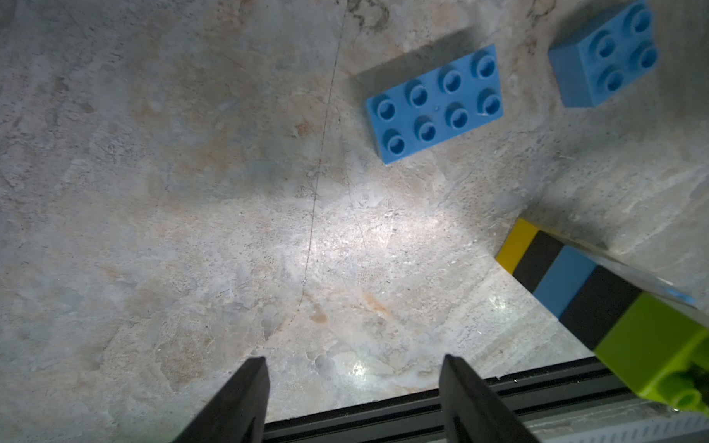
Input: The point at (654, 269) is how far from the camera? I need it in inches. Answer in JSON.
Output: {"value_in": 7.7}
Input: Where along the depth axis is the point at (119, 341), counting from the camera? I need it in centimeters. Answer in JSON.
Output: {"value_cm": 18.6}
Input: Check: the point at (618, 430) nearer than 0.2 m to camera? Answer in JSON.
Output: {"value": false}
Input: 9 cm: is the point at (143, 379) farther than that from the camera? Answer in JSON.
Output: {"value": true}
